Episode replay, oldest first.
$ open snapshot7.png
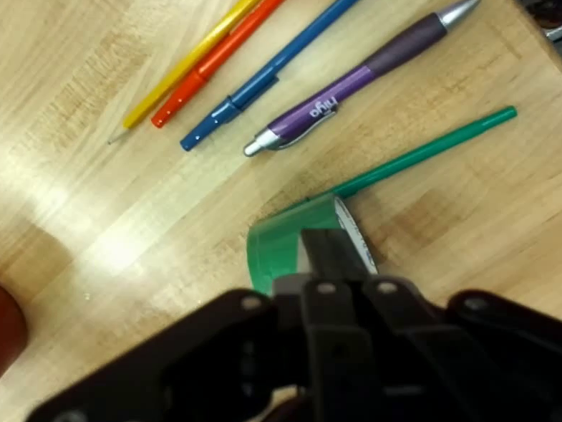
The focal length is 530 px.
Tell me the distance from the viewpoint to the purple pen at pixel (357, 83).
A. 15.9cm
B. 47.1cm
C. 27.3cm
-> C
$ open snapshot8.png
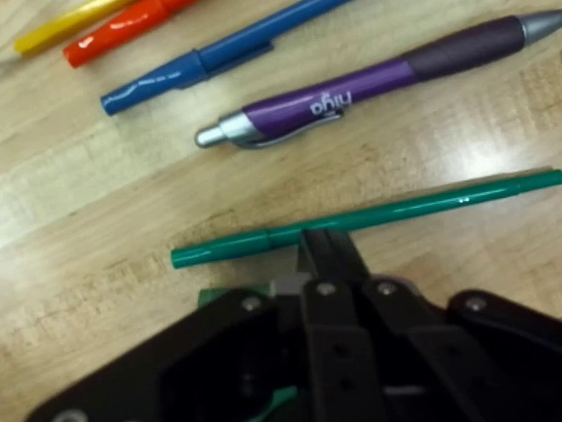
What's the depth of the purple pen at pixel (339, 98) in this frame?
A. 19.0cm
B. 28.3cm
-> A
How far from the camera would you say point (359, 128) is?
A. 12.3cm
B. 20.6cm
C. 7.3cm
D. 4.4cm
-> B
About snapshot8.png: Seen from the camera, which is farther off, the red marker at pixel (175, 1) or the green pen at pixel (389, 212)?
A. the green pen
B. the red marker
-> A
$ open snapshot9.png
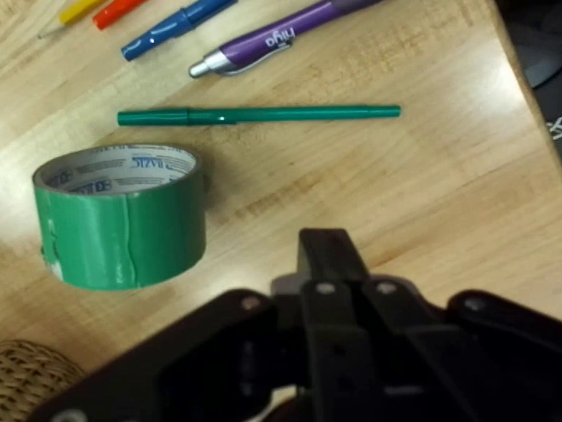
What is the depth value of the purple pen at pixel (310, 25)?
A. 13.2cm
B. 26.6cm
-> B
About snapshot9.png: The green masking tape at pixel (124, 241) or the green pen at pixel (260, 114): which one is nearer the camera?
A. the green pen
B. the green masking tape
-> B
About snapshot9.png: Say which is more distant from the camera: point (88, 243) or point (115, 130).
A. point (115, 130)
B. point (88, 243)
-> A
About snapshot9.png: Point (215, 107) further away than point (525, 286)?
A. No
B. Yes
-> A
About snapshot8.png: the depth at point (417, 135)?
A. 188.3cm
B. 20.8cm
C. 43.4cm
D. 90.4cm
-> B
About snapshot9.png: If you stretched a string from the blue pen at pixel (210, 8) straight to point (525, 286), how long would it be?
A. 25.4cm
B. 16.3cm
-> A
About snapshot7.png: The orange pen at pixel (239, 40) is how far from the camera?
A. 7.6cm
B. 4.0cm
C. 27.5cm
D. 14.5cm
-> C
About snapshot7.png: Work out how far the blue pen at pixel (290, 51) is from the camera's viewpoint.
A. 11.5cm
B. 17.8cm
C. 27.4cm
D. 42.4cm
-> C
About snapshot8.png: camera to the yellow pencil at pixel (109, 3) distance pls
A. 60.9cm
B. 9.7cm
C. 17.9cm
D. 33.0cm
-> C
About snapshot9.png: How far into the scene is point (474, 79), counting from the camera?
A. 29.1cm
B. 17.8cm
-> A
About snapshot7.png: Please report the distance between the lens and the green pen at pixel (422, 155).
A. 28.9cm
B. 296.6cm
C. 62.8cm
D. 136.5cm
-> A
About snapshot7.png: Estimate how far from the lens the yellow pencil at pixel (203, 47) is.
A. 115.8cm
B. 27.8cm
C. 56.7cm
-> B
